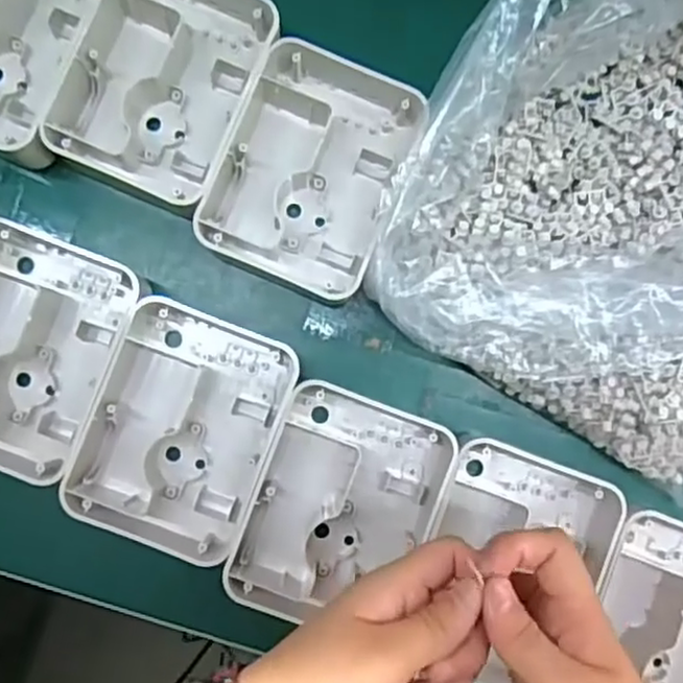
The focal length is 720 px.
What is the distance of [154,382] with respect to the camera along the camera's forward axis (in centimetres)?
42.7

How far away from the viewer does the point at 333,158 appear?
0.428 m

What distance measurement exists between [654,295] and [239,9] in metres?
0.278

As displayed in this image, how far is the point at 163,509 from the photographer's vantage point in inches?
16.33

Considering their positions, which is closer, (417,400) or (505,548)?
(505,548)

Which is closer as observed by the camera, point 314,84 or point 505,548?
point 505,548

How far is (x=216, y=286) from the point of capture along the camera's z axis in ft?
1.421

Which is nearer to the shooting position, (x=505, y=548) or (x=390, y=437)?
(x=505, y=548)

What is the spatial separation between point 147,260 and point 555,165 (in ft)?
0.814

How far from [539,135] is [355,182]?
11.1 cm

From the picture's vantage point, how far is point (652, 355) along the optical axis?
38.7 centimetres

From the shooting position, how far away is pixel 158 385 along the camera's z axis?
0.427 meters

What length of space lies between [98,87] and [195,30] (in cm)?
6.6

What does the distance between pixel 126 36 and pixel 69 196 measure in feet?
0.335

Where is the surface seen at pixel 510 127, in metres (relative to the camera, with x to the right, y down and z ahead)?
(0.097, -0.123, 0.415)

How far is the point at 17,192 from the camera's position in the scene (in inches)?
17.07

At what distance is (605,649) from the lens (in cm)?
26.5

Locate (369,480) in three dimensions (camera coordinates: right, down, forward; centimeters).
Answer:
(1.6, 8.3, 42.7)

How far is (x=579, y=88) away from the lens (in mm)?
428

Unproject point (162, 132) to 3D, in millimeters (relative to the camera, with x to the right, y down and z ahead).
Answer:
(-106, -124, 425)

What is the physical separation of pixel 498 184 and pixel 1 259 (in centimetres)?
28.9
